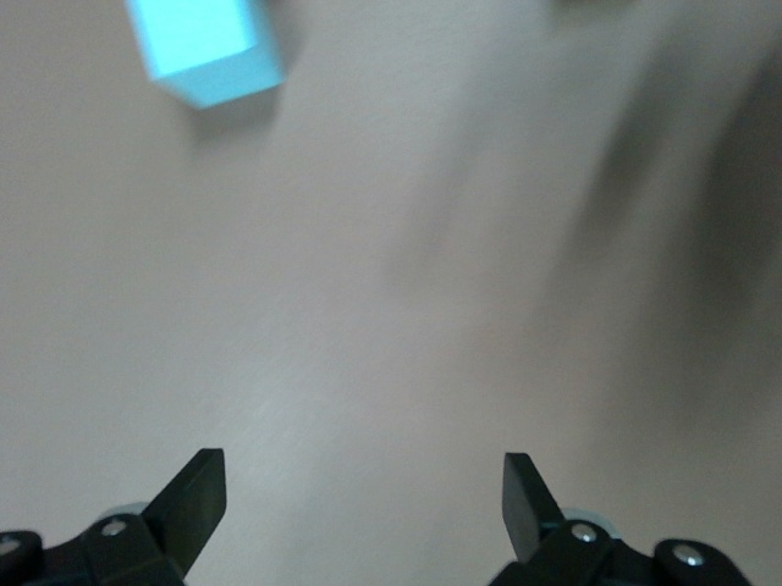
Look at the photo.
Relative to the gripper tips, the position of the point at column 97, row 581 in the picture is lower.
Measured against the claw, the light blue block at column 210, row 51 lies left.
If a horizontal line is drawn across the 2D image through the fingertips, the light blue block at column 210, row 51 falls above it.
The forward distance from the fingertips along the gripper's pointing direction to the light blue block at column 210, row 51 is 12.3 cm.
